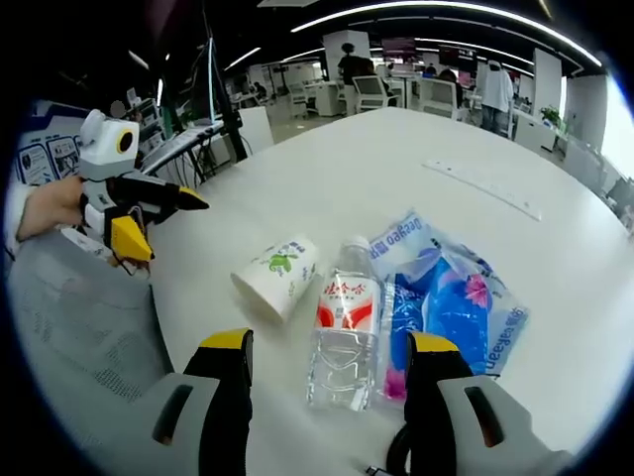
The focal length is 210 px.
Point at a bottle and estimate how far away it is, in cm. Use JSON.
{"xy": [347, 322], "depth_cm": 14.5}
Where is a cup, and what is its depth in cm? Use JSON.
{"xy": [275, 278], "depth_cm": 18.1}
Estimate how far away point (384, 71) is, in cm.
258.4
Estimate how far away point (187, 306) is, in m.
0.230
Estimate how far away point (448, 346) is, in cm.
7.7
